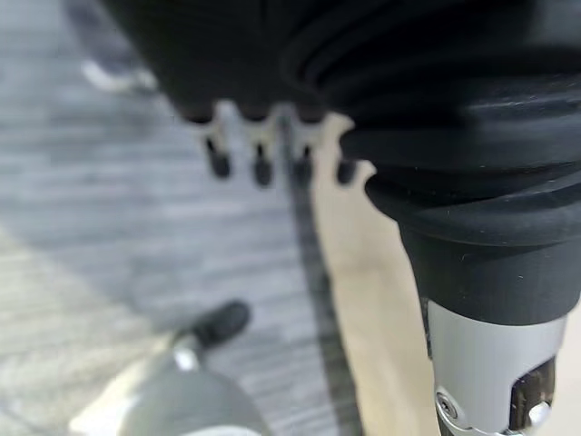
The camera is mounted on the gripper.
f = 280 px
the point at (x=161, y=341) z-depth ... 505 millimeters
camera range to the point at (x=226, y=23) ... 63 millimeters
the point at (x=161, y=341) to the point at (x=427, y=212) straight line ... 548 millimeters
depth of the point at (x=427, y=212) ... 71 millimeters
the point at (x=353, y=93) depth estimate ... 72 millimeters
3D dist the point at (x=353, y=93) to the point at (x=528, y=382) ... 119 millimeters
